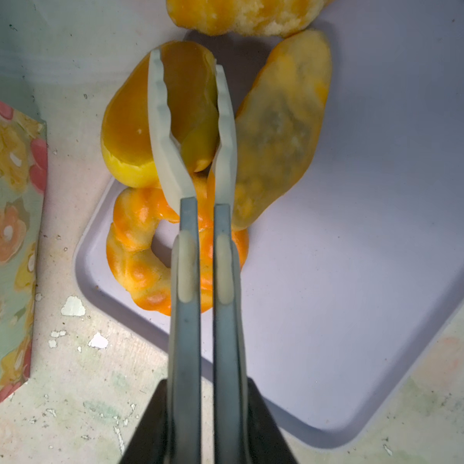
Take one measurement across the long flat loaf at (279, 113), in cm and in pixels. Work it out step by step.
Physical size: about 10.6 cm
Edge pixels: (259, 215), (296, 34)
Apparent size = sqrt((296 - 259)^2 + (215 - 34)^2) = 185 px
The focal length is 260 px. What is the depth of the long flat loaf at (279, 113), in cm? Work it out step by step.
Depth = focal length * physical size / apparent size = 260 * 10.6 / 185 = 14.9 cm
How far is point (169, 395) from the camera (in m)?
0.072
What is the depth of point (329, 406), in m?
0.223
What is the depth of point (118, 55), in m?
0.195
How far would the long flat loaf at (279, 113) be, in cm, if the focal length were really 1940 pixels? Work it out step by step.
Depth = focal length * physical size / apparent size = 1940 * 10.6 / 185 = 111.2 cm
